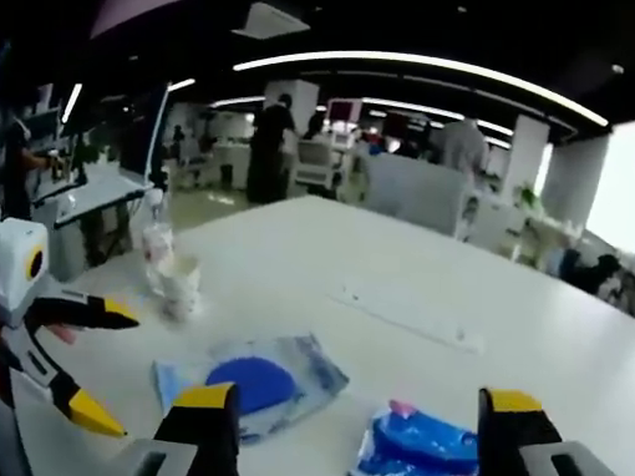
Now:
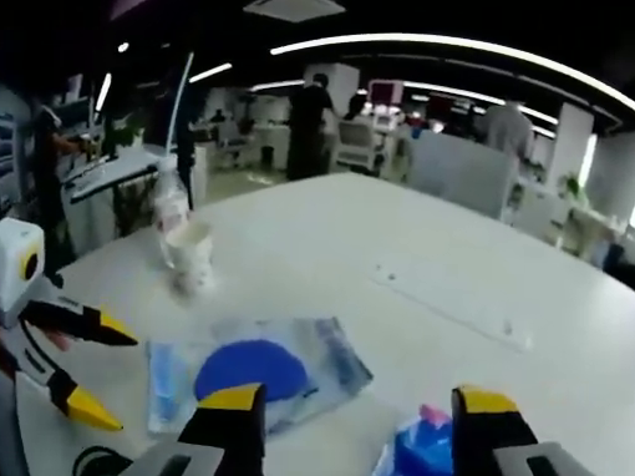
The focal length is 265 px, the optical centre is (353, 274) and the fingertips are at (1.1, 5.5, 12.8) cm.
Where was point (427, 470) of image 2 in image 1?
[402, 449]
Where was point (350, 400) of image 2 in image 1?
[332, 401]
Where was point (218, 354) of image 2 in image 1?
[217, 371]
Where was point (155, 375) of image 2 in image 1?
[164, 393]
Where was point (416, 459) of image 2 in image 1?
[393, 441]
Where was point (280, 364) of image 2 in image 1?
[271, 376]
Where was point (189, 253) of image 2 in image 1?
[181, 283]
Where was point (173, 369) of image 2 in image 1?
[180, 387]
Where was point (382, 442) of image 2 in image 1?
[363, 430]
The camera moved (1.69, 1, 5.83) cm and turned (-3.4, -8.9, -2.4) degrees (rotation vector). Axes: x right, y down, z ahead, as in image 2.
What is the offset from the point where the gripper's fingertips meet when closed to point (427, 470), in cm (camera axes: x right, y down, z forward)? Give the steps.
Match in image 1: (402, 449)
Lens distortion: too large to triangulate
Estimated depth ≈ 15.1 cm
Right of the camera ≈ 5.5 cm
Down from the camera ≈ 14.6 cm
Offset = (right, down, depth) − fingertips = (5.5, 14.6, 15.1) − (1.1, 5.5, 12.8) = (4.4, 9.1, 2.3) cm
Between the fingers? no
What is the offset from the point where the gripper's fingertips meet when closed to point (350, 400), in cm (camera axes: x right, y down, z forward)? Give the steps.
Match in image 1: (332, 401)
Lens distortion: too large to triangulate
Estimated depth ≈ 22.8 cm
Right of the camera ≈ -0.3 cm
Down from the camera ≈ 11.8 cm
Offset = (right, down, depth) − fingertips = (-0.3, 11.8, 22.8) − (1.1, 5.5, 12.8) = (-1.4, 6.3, 10.0) cm
Between the fingers? no
